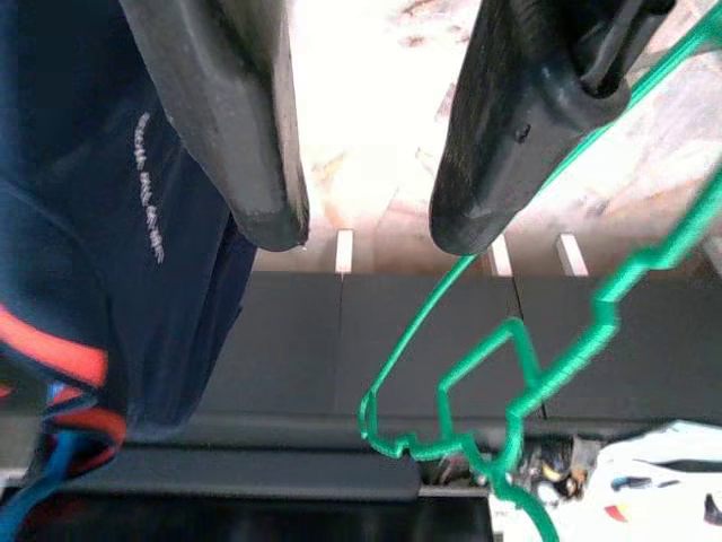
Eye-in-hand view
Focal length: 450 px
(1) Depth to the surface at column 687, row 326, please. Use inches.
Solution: 37.5 in
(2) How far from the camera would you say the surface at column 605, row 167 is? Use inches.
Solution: 40.4 in
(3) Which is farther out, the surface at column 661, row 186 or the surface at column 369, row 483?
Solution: the surface at column 661, row 186
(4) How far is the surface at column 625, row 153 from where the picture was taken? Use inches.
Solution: 39.1 in
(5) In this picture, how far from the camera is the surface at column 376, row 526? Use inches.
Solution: 34.2 in
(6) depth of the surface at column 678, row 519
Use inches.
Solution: 36.5 in
